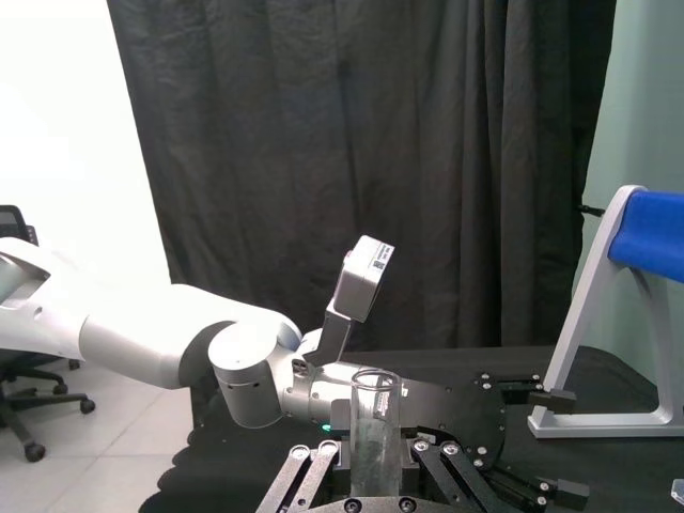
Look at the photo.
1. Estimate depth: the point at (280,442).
49.1 centimeters.
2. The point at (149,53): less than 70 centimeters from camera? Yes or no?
No.
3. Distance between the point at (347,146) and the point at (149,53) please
66.7 centimeters.
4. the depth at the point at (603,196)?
113.7 centimeters.
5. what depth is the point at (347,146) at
113.7 centimeters.
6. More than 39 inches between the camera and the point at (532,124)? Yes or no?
No.
